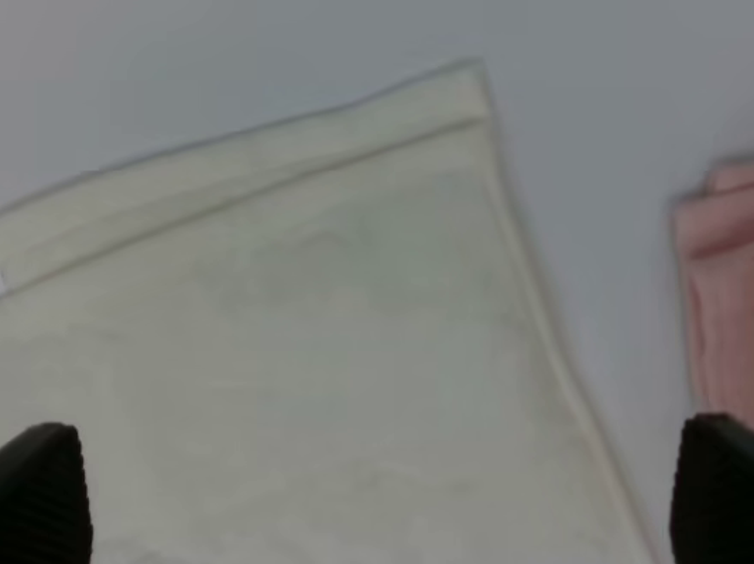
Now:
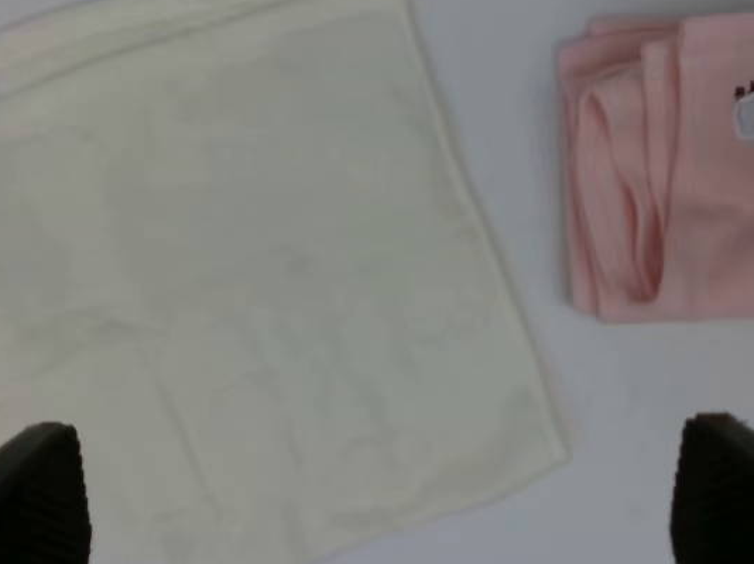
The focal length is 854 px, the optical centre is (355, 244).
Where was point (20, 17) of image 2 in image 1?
[29, 196]
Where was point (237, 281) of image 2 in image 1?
[293, 502]
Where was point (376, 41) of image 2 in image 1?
[457, 206]
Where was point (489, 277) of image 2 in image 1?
[607, 496]
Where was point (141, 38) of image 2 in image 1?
[172, 213]
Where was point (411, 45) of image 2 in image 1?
[502, 210]
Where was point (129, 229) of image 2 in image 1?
[163, 441]
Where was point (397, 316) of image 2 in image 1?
[491, 544]
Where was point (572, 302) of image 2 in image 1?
hidden
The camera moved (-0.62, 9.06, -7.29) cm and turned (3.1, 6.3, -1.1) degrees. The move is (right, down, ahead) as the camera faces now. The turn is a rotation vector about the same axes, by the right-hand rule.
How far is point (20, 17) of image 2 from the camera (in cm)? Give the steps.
Match in image 1: (29, 196)
Lens distortion: small
Without the rotation = (29, 196) rotated by (-3.1, -6.3, 1.1) degrees = (-82, 234)
Parallax in y = 234 - 17 = 217 px
Pixels from centre = 234 - 244 = -10 px
Depth = (focal length * move down - pixels from centre * move ahead) / parallax = (854 * 9.06 - (-10) * (-7.29)) / 217 = (7737.24 - 72.9) / 217 = 7664.34 / 217 = 35.3 cm
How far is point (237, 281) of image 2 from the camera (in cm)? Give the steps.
Match in image 1: (293, 502)
Lens distortion: small
Without the rotation = (293, 502) rotated by (-3.1, -6.3, 1.1) degrees = (190, 555)
Parallax in y = 555 - 281 = 274 px
Pixels from centre = 555 - 244 = 311 px
Depth = (focal length * move down - pixels from centre * move ahead) / parallax = (854 * 9.06 - 311 * (-7.29)) / 274 = (7737.24 - (-2267.19)) / 274 = 10004.43 / 274 = 36.5 cm
